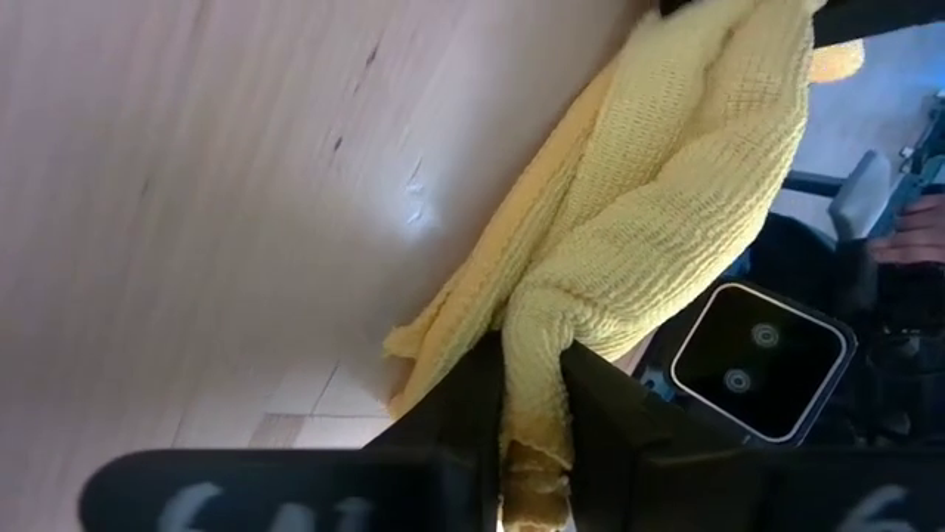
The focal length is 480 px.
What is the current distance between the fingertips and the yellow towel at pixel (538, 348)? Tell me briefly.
The yellow towel at pixel (538, 348) lies roughly 17 millimetres from the fingertips.

